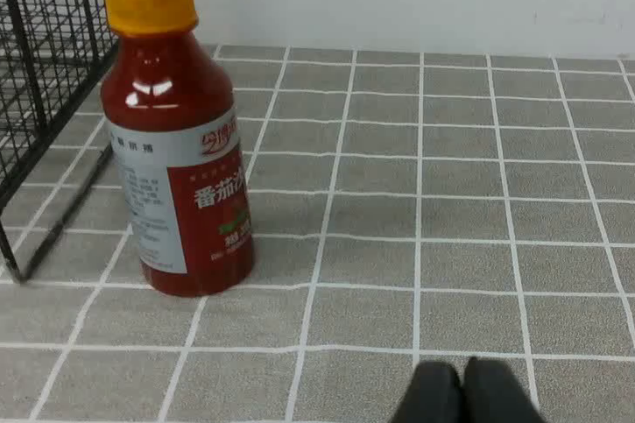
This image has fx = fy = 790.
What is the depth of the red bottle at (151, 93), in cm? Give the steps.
Actual size ~ 5.1 cm
Edges: (102, 105), (228, 76)
Size in pixels = sqrt((228 - 102)**2 + (105 - 76)**2) = 129 px
Depth = focal length * actual size / size in pixels = 790 * 5.1 / 129 = 31.2 cm
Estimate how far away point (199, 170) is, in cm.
33.7
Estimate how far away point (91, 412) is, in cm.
31.8
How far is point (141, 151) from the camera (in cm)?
32.6
